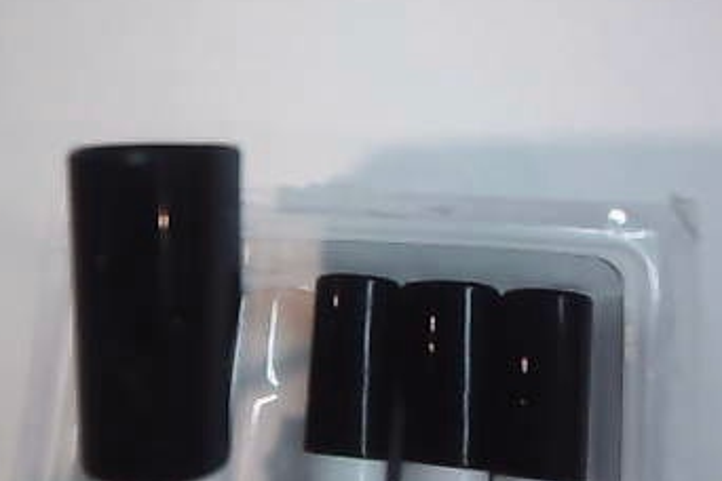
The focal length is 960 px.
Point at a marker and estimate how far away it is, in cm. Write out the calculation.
Position in the image: (155, 205)
Edge pixels: (80, 438), (228, 434)
Size in the image = √((228 - 80)² + (438 - 434)²) = 148 px
Actual size ≈ 1.4 cm
Depth = focal length × actual size / size in the image = 960 × 1.4 / 148 = 9.1 cm
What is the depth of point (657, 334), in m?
0.16
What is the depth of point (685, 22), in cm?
18.3
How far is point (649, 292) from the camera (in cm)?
15.9
